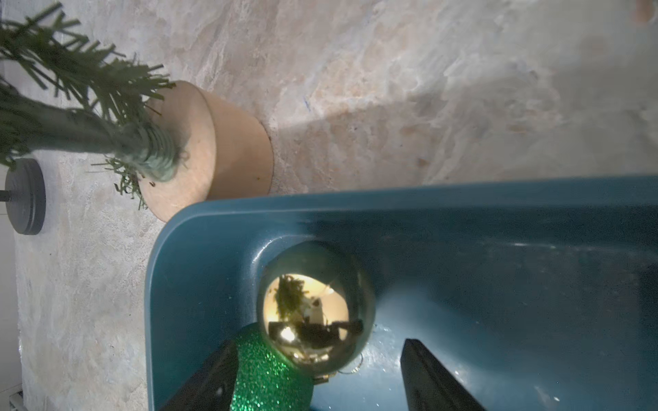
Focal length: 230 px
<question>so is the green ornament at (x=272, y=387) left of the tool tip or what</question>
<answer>yes</answer>
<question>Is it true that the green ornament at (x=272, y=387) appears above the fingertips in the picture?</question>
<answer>No.</answer>
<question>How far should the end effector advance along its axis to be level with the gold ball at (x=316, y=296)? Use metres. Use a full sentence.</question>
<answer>To be level with the gold ball at (x=316, y=296), the gripper must still advance 0.008 m.</answer>
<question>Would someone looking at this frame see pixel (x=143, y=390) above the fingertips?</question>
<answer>No.</answer>
